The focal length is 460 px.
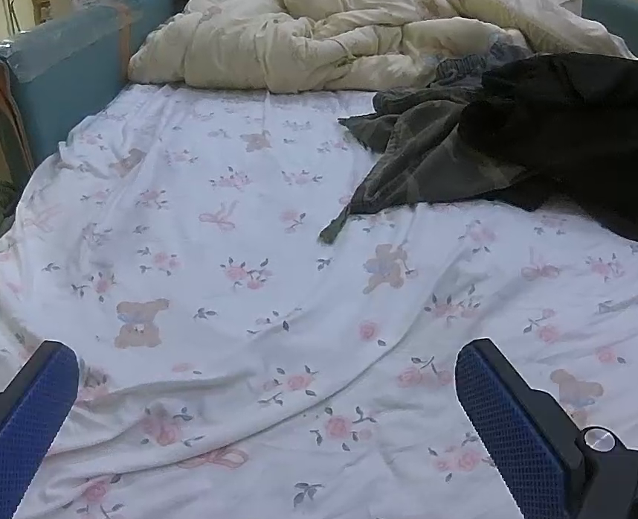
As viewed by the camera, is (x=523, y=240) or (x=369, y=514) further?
(x=523, y=240)

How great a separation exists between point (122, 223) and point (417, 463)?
42.2 centimetres

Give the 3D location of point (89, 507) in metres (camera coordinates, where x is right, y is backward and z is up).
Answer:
(-0.150, -0.256, -0.176)

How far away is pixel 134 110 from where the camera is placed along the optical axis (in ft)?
2.56

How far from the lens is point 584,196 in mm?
516

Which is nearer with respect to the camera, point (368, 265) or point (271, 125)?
point (368, 265)

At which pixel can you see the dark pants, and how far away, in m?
[546, 144], 0.523 m

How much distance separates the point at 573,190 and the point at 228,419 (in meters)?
0.48

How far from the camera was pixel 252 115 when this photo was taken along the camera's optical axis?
2.537ft

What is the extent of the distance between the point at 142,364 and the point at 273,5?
0.88 meters

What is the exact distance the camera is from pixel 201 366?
14.36 inches

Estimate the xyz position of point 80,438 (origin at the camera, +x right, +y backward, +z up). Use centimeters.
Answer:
(-17.5, -29.6, -14.1)

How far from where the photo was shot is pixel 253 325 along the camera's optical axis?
0.41 metres

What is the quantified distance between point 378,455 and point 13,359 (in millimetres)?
312

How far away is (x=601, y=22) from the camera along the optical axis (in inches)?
42.42

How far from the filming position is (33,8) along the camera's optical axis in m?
2.74

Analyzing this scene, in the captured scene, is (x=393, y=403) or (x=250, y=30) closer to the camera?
(x=393, y=403)

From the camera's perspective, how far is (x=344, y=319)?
41.1cm
